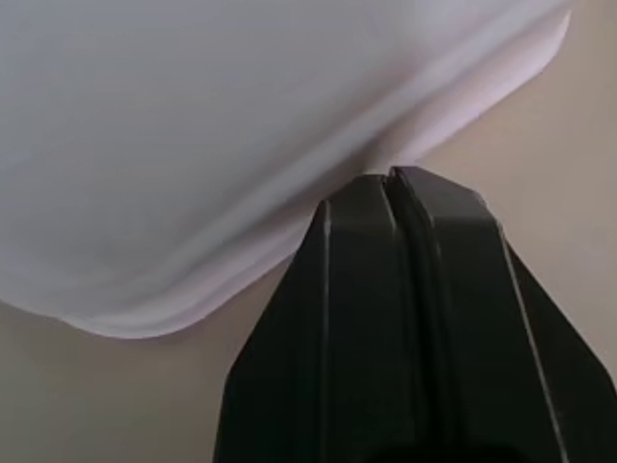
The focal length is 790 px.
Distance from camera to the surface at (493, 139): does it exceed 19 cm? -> No.
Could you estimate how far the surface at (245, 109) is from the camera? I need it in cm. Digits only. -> 8.4
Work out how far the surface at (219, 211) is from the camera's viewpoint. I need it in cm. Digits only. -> 8.2
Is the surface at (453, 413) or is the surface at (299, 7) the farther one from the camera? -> surface at (299, 7)
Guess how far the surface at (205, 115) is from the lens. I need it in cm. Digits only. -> 8.5
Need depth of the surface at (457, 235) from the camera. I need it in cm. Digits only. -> 6.9
